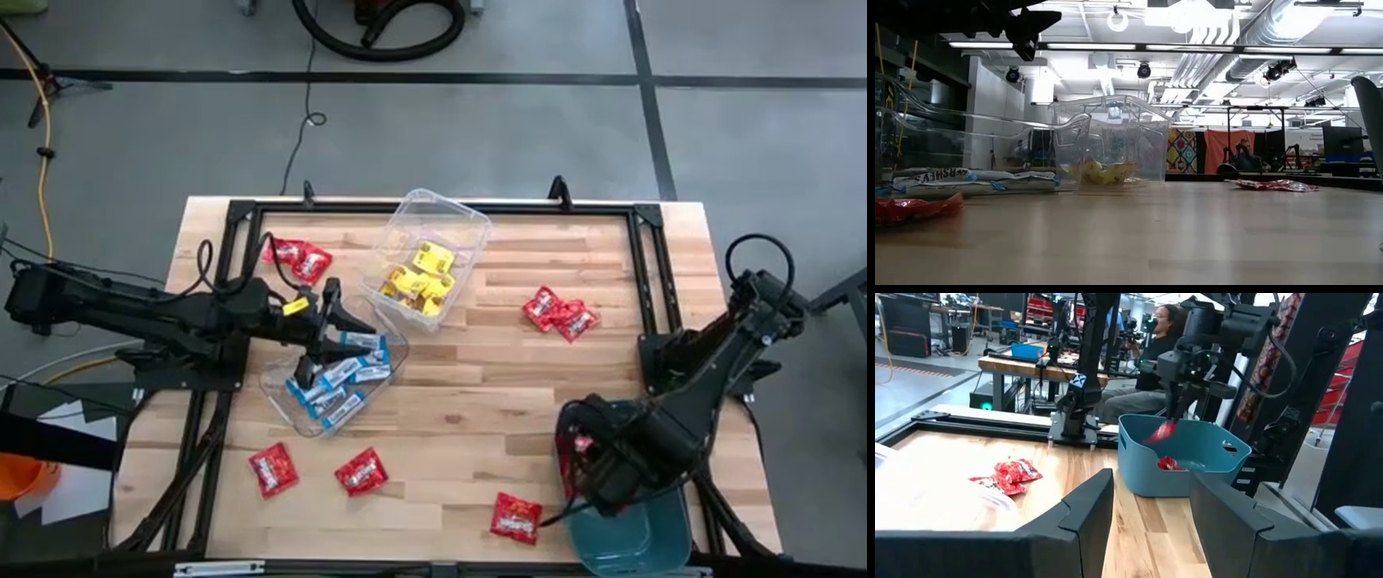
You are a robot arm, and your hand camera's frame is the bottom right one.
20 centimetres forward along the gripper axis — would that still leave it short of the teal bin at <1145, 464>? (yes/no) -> yes
